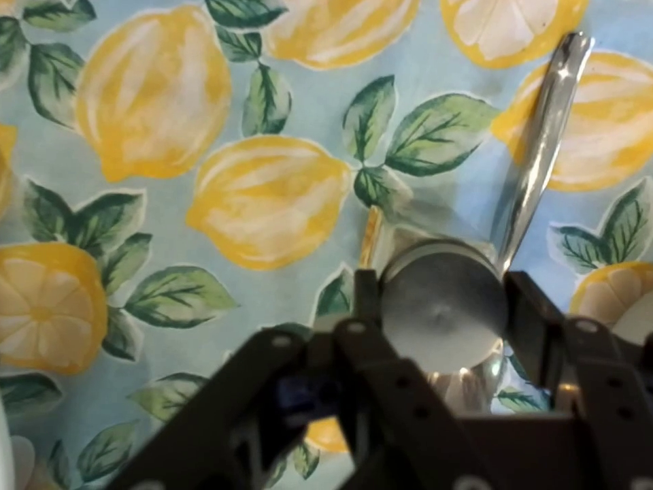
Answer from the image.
Question: Camera-wise, the surface at 503,147 or the surface at 109,425, which is closer?
Answer: The surface at 503,147.

Question: Tell me the distance from the camera to the surface at 572,266. Measure in inches. Roughly is fine.
Answer: 10 inches.

Question: How far from the camera would you say the surface at 139,191 is? Measure in inches. Roughly is fine.
Answer: 10 inches.

Question: Let me know the depth of the surface at 247,45. Measure in inches. Roughly is fine.
Answer: 9 inches.

Question: distance camera the surface at 643,211
Measure in inches. Roughly is fine.
Answer: 10 inches.

Question: Determine the distance from the surface at 109,425 to the surface at 247,45. Measure in inches. Roughly is fine.
Answer: 9 inches.

Question: Need depth of the surface at 566,168 from the camera. Measure in inches. Roughly is fine.
Answer: 10 inches.

